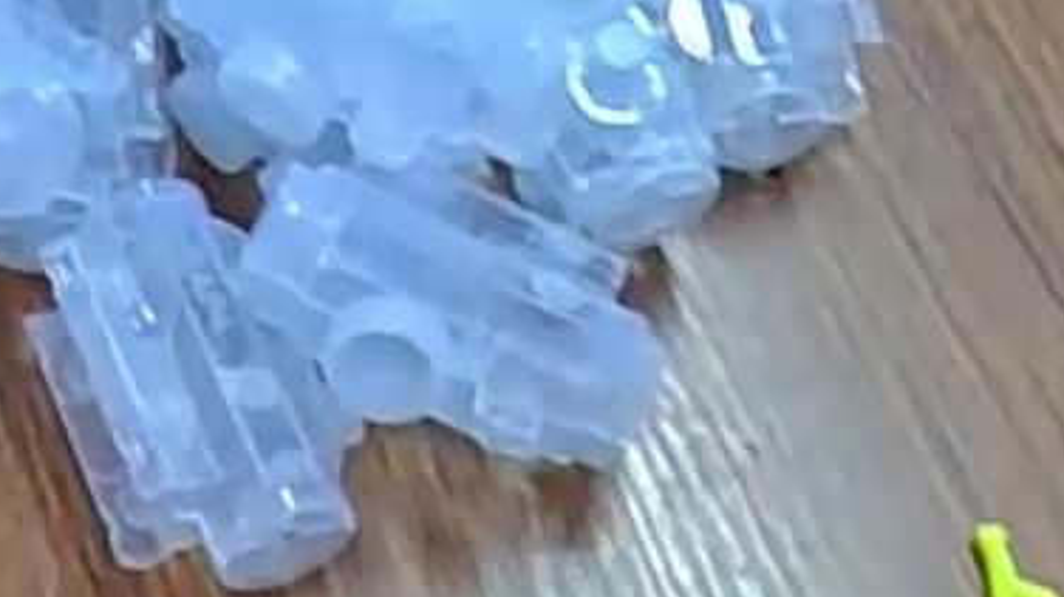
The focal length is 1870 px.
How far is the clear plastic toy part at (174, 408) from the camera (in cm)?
31.4
